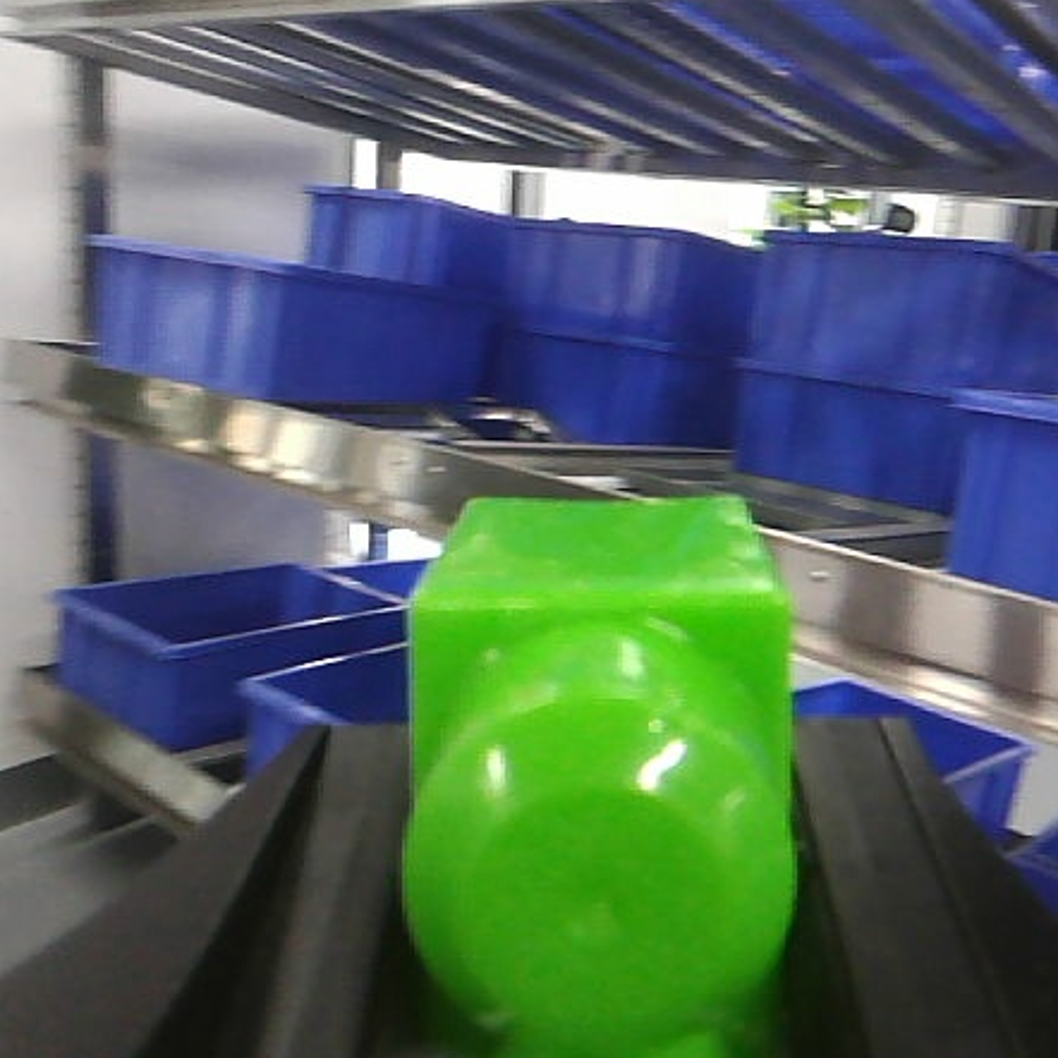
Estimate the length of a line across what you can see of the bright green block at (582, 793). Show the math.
Actual span ≈ 3.0 cm
Endpoints: (412, 793), (793, 793)
Apparent span = 793 - 412 = 381 px
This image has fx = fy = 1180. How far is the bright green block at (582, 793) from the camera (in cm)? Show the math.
Depth = focal length × actual span / apparent span = 1180 × 3.0 / 381 = 9.3 cm
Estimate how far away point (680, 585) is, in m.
0.101
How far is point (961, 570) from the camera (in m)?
0.997
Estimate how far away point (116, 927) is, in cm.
8.1
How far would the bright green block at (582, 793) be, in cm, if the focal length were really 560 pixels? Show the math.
Depth = focal length × actual span / apparent span = 560 × 3.0 / 381 = 4.4 cm
